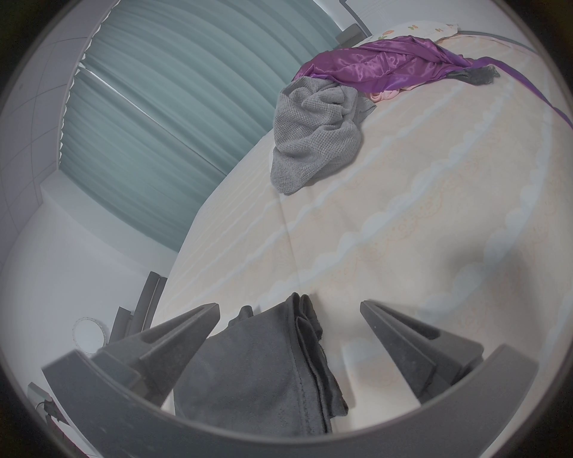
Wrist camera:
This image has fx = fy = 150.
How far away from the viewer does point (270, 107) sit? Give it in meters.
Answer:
1.097 meters or so.
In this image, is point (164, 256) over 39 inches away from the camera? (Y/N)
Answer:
Y
